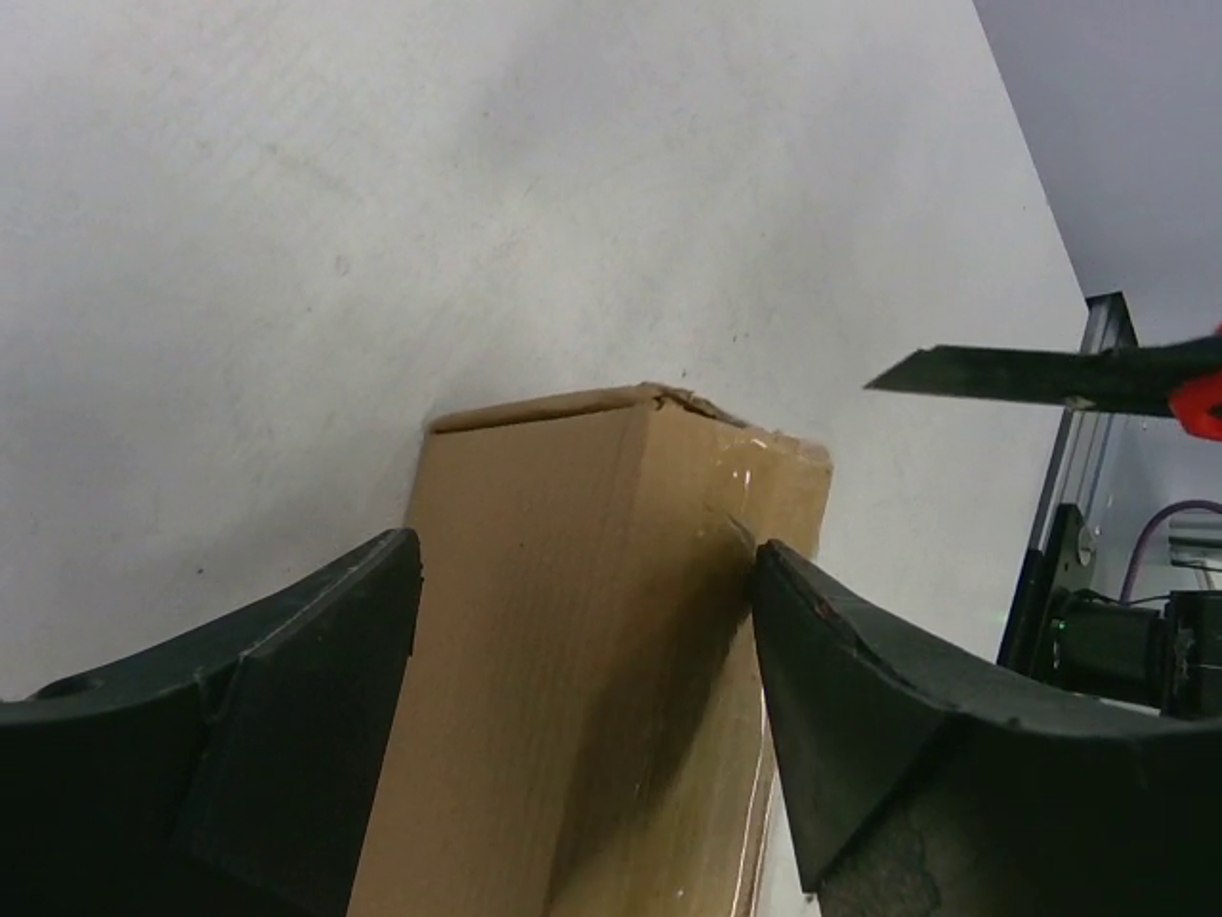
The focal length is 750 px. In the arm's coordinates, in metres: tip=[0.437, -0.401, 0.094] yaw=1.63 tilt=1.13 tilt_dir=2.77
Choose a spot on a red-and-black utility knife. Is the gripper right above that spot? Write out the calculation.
Red-and-black utility knife: pixel (1173, 381)
Going straight down, the gripper lands at: (581, 553)
Offset right in the picture ≈ 0.053 m
Offset up in the picture ≈ 0.029 m
Picture right, in the arm's axes = (cos(yaw), sin(yaw)) = (cos(1.63), sin(1.63)) = (-0.059, 0.998)
Picture up, in the arm's axes = (-sin(yaw), cos(yaw)) = (-0.998, -0.059)
Move = offset right × picture right + offset up × picture up = 0.053 × (-0.059, 0.998) + 0.029 × (-0.998, -0.059) = (-0.032, 0.051) m
New position = tip + move = (0.437, -0.401) + (-0.032, 0.051) = (0.405, -0.350) m
Distance to move = √((-0.032)² + 0.051²) = 0.060 m
Lined up (within 0.02 m)? 0.060 ≥ 0.02, so no
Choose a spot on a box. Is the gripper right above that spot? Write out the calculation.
Box: pixel (579, 765)
Going straight down, the gripper lands at: (581, 553)
Offset right in the picture ≈ -0.012 m
Offset up in the picture ≈ -0.035 m
Picture right, in the arm's axes = (cos(yaw), sin(yaw)) = (cos(1.63), sin(1.63)) = (-0.059, 0.998)
Picture up, in the arm's axes = (-sin(yaw), cos(yaw)) = (-0.998, -0.059)
Move = offset right × picture right + offset up × picture up = -0.012 × (-0.059, 0.998) + (-0.035) × (-0.998, -0.059) = (0.036, -0.010) m
New position = tip + move = (0.437, -0.401) + (0.036, -0.010) = (0.473, -0.411) m
Distance to move = √(0.036² + (-0.010)²) = 0.037 m
Lined up (within 0.02 m)? 0.037 ≥ 0.02, so no
